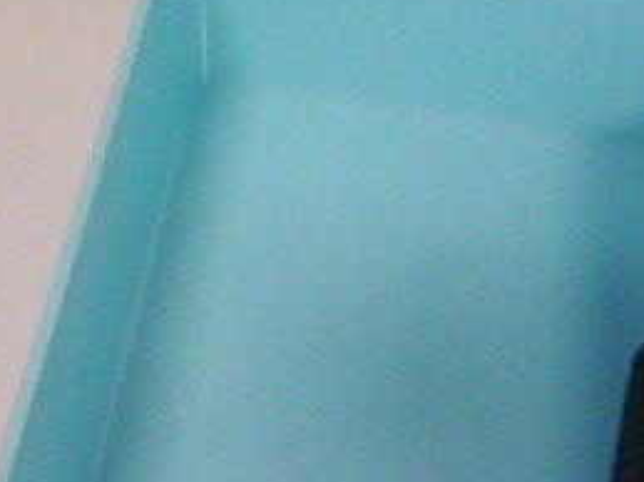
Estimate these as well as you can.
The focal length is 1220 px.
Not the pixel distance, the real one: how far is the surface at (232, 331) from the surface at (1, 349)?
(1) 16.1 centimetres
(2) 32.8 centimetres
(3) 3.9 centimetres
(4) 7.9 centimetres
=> 4
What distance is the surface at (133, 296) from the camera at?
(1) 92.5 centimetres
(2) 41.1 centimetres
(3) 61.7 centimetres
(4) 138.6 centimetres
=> 2
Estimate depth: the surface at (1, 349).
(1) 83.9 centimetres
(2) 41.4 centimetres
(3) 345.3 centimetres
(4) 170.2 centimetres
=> 2
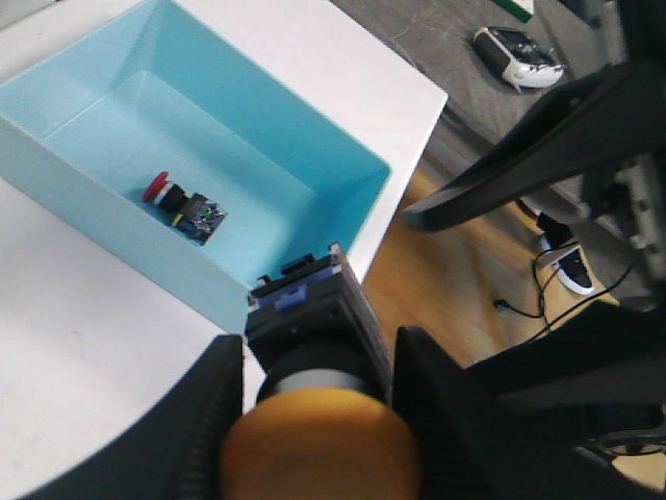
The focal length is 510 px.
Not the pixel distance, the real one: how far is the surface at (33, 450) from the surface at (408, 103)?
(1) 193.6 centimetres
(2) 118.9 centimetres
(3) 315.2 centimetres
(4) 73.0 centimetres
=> 4
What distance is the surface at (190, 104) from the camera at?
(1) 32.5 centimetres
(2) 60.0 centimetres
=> 2
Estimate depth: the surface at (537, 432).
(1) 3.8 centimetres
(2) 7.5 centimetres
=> 2
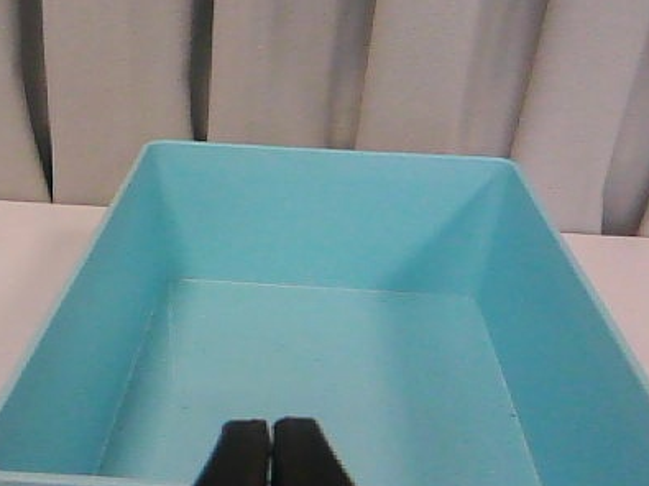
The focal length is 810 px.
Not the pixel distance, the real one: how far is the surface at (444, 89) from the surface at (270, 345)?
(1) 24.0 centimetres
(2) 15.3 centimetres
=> 1
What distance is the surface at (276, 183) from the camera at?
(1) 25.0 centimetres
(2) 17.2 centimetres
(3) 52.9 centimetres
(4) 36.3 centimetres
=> 3
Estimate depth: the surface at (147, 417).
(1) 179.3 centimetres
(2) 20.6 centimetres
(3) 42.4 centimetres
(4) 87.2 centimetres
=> 3
